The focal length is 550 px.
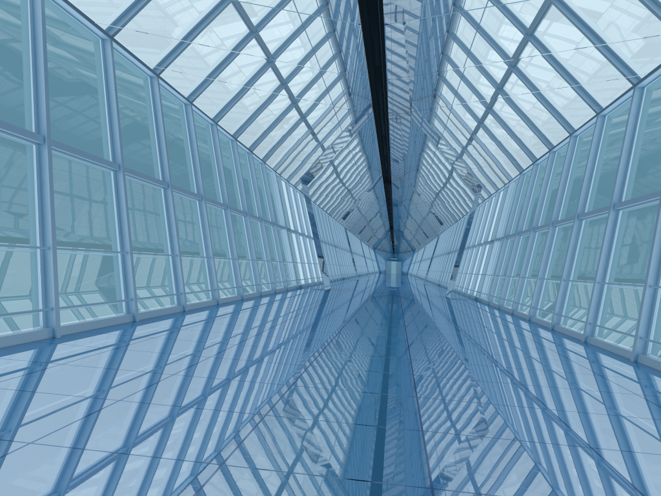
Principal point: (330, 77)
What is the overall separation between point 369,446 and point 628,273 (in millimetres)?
26291

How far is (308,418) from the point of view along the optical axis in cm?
356

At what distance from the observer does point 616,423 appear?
3.91 m

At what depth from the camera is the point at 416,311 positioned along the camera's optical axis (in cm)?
1323

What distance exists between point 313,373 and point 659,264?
5248 mm

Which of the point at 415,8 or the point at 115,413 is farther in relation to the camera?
the point at 415,8

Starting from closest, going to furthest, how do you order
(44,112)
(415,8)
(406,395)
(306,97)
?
(406,395), (415,8), (44,112), (306,97)

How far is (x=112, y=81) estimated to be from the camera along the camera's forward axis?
9289 millimetres

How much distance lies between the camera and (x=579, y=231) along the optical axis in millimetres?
11399

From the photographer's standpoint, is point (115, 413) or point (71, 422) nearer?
point (71, 422)

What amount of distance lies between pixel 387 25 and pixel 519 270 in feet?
82.6

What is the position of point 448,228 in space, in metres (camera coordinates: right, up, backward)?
(8.63, -11.02, -39.83)

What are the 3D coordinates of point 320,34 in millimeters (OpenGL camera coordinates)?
(-125, 539, -6845)

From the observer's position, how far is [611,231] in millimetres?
9489

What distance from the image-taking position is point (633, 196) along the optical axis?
27.6 meters

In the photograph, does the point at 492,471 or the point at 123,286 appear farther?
the point at 123,286

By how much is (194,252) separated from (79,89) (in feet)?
61.2

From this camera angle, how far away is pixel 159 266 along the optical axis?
93.8 ft

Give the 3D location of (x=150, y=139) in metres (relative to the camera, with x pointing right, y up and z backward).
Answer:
(-11.44, -3.94, -34.67)

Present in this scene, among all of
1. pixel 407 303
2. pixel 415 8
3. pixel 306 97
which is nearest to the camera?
pixel 415 8

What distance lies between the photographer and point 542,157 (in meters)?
16.8

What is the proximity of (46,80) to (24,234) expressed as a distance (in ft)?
114

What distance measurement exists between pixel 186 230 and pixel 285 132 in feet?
58.3
